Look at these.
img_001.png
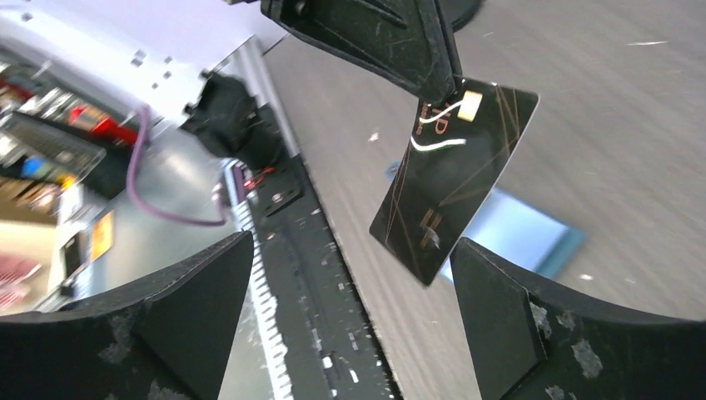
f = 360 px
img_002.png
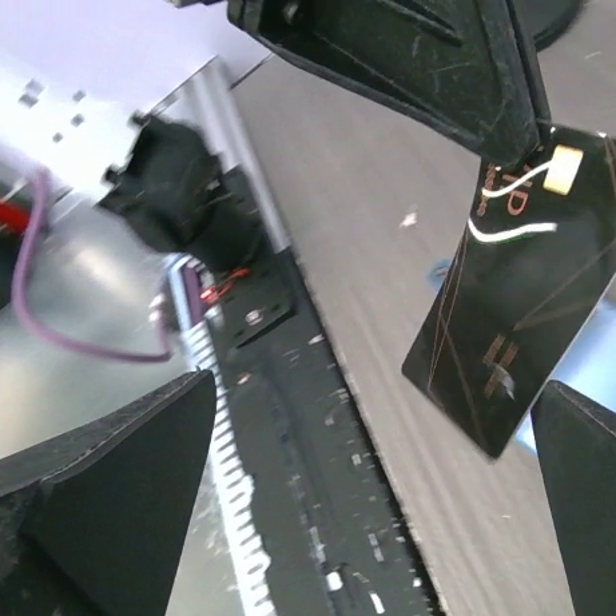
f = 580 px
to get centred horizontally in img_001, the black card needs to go left.
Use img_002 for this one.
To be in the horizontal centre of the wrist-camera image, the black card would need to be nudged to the left.
